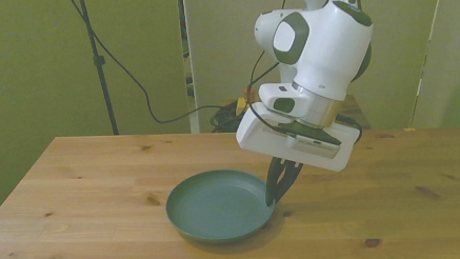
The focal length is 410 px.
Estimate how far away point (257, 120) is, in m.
0.634
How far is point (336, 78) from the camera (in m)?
0.605
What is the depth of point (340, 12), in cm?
58.0
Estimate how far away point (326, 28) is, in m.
0.590
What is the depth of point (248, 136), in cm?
65.0
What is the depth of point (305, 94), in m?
0.620
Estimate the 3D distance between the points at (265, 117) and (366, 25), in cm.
19.5
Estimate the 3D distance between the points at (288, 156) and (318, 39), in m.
0.192
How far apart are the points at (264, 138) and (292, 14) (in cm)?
20.9
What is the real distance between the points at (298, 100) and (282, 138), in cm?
7.3
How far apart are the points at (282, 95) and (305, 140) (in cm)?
9.4
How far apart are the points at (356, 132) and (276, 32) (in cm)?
21.7
